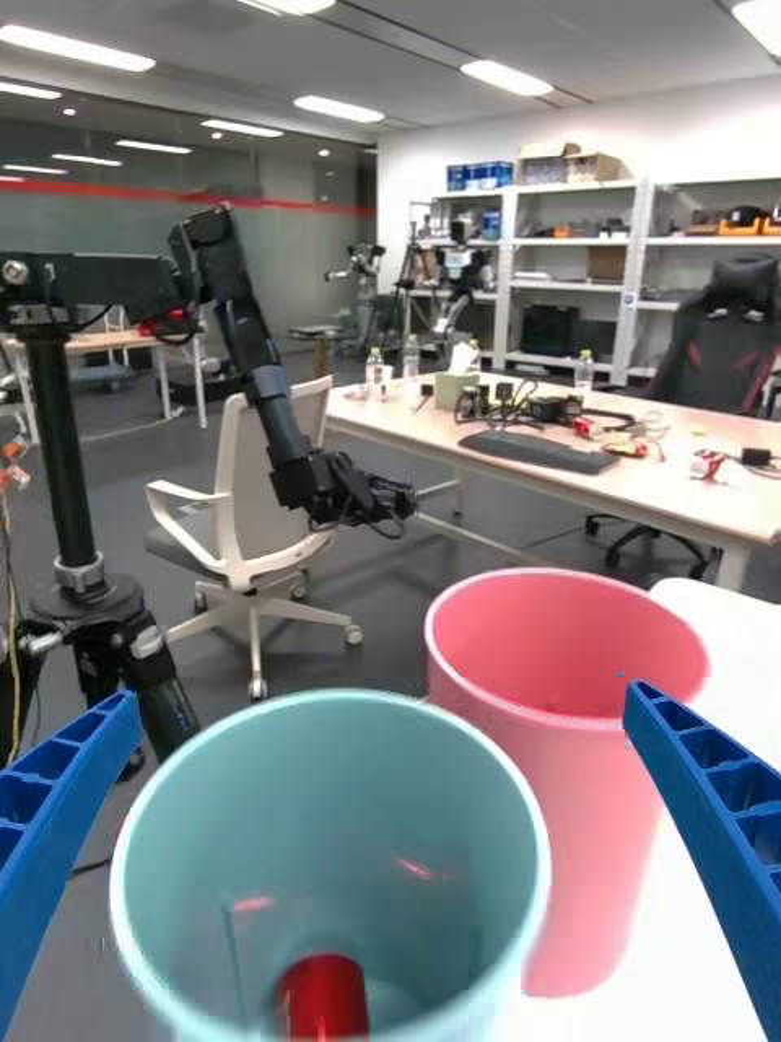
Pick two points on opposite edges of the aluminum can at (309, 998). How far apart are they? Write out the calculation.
Actual span: about 4.4 cm
Edge pixels: (276, 1002), (366, 993)
Apparent span = sqrt((366 - 276)^2 + (1002 - 993)^2) = 90 px
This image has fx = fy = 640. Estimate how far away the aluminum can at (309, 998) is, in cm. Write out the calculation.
Depth = focal length * actual span / apparent span = 640 * 4.4 / 90 = 31.3 cm
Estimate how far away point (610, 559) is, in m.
2.920
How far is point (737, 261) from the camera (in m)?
2.689
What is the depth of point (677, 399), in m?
2.878
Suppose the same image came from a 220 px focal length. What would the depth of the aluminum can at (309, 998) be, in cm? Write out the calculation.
Depth = focal length * actual span / apparent span = 220 * 4.4 / 90 = 10.8 cm
